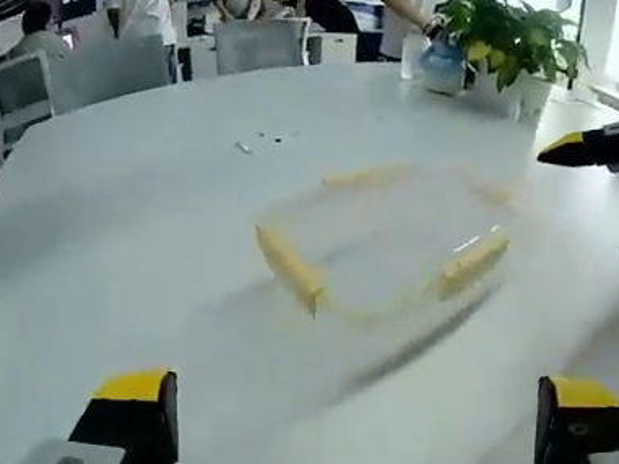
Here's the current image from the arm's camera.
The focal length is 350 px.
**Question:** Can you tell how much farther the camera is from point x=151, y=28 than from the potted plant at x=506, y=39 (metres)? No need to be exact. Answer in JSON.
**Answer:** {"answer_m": 1.43}

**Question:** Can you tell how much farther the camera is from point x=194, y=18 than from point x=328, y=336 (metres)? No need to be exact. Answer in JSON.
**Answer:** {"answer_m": 4.24}

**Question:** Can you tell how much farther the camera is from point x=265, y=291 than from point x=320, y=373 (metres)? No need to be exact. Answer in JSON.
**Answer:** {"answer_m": 0.06}

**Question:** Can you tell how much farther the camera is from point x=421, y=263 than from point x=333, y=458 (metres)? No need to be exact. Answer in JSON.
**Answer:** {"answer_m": 0.13}

